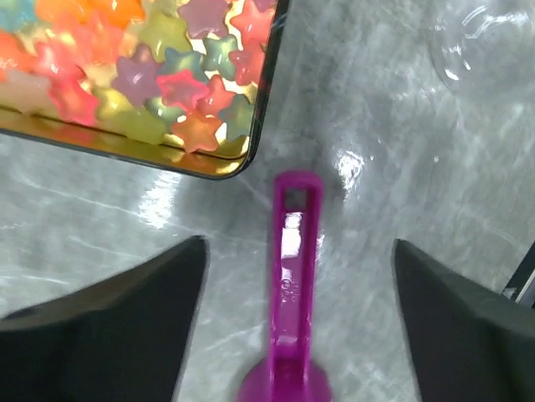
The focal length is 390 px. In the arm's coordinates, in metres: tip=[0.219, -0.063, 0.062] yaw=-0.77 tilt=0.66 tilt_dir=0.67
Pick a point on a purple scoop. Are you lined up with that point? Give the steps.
Purple scoop: pixel (284, 397)
Spot straight below the gripper: (294, 212)
Gap right in the picture: about -0.006 m
Gap up in the picture: about -0.093 m
Picture right, in the arm's axes = (cos(yaw), sin(yaw)) = (cos(-0.77), sin(-0.77)) = (0.718, -0.696)
Picture up, in the arm's axes = (-sin(yaw), cos(yaw)) = (0.696, 0.718)
Move = gap right * picture right + gap up * picture up = -0.006 * (0.718, -0.696) + (-0.093) * (0.696, 0.718) = (-0.069, -0.063) m
New position = tip + move = (0.219, -0.063) + (-0.069, -0.063) = (0.150, -0.126) m
Distance to move = sqrt((-0.069)^2 + (-0.063)^2) = 0.093 m
Lined up (within 0.02 m)? 0.093 >= 0.02, so no
